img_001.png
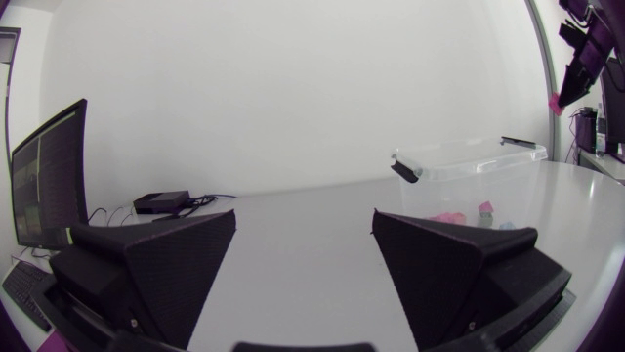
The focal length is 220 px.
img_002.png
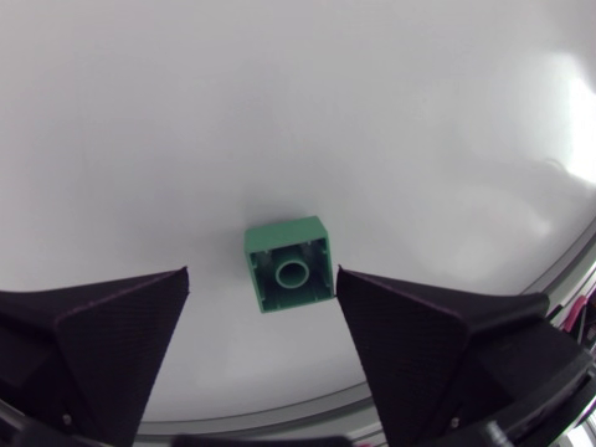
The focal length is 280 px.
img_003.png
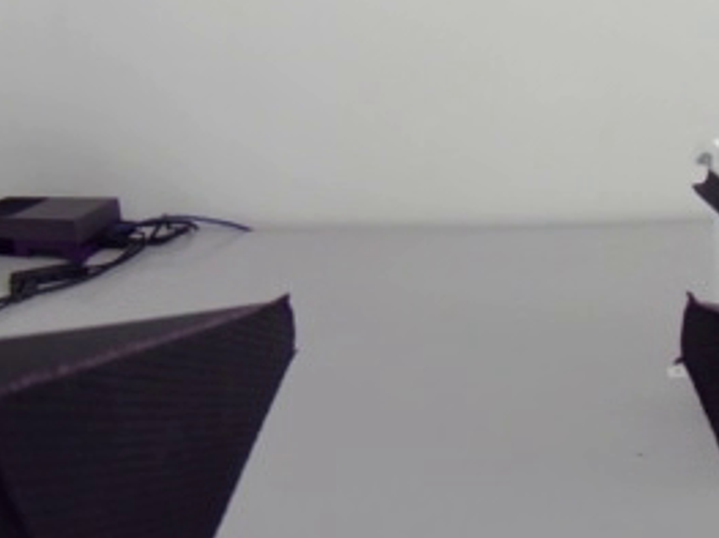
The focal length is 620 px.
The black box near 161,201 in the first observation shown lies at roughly 27.2 inches from the camera.
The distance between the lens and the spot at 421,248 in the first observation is 2.5 inches.
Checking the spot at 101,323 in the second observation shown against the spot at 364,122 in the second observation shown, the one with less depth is the spot at 101,323 in the second observation shown.
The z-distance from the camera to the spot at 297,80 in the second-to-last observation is 4.0 inches.
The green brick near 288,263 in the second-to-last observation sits 4.5 inches from the camera.
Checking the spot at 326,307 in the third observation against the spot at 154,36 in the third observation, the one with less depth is the spot at 326,307 in the third observation.
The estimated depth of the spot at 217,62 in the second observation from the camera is 3.7 inches.
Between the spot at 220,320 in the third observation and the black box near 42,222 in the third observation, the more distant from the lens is the black box near 42,222 in the third observation.
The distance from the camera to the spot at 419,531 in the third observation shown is 12.4 inches.
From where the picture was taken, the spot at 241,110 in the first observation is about 30.2 inches away.
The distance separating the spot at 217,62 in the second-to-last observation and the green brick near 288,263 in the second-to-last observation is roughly 3.4 inches.
